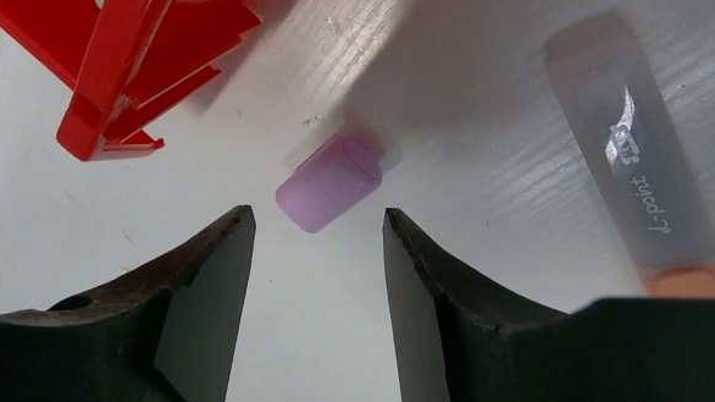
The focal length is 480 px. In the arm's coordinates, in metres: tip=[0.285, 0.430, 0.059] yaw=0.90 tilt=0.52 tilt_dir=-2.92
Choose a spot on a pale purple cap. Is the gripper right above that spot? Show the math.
Pale purple cap: pixel (342, 174)
Where the gripper would land: (345, 182)
Error right in the image ~ -0.001 m
Error up in the image ~ 0.003 m
Image right, in the arm's axes = (cos(yaw), sin(yaw)) = (cos(0.90), sin(0.90)) = (0.622, 0.783)
Image up, in the arm's axes = (-sin(yaw), cos(yaw)) = (-0.783, 0.622)
Move = error right * image right + error up * image up = -0.001 * (0.622, 0.783) + 0.003 * (-0.783, 0.622) = (-0.003, 0.001) m
Goal = tip + move = (0.285, 0.430) + (-0.003, 0.001) = (0.282, 0.431) m
Distance to move = sqrt((-0.003)**2 + 0.001**2) = 0.003 m
Lined up (within 0.02 m)? 0.003 < 0.02, so yes
